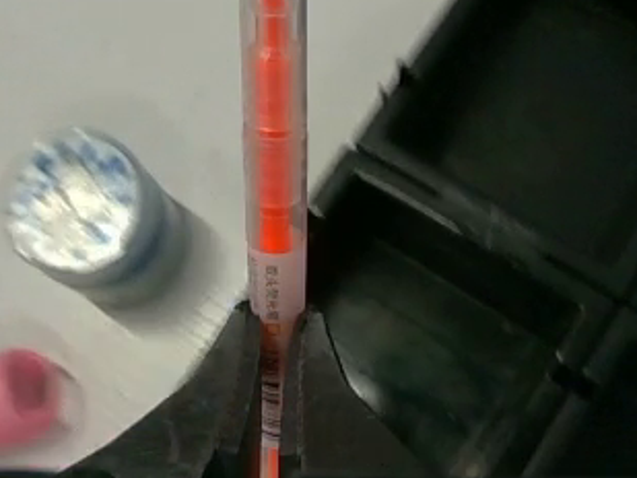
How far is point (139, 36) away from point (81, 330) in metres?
0.16

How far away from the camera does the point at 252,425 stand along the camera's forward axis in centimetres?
9.9

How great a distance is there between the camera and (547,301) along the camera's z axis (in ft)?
1.03

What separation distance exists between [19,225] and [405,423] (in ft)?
0.62

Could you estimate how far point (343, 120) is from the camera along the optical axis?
411 millimetres

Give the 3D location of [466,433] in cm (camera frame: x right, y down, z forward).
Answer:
(6.6, 8.7, 36.2)

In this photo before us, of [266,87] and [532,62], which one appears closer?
[266,87]

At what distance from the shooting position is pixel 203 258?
1.307ft

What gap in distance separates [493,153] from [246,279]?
136 mm

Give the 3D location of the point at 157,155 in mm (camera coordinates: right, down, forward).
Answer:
(-83, -43, 415)

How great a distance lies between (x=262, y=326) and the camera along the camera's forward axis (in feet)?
0.45

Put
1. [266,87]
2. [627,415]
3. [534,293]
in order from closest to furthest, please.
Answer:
[266,87], [534,293], [627,415]

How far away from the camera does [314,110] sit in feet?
1.36

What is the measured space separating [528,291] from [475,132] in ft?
0.36

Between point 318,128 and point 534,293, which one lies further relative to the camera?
point 318,128

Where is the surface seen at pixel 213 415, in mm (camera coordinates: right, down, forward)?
(-12, 21, 95)

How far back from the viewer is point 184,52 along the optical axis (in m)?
0.43

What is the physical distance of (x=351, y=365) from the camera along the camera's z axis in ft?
1.23

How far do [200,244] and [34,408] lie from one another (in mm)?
109

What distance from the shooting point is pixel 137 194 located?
0.34 m

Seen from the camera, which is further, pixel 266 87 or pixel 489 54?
pixel 489 54

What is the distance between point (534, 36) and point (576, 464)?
0.690ft

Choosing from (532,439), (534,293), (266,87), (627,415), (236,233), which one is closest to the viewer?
(266,87)
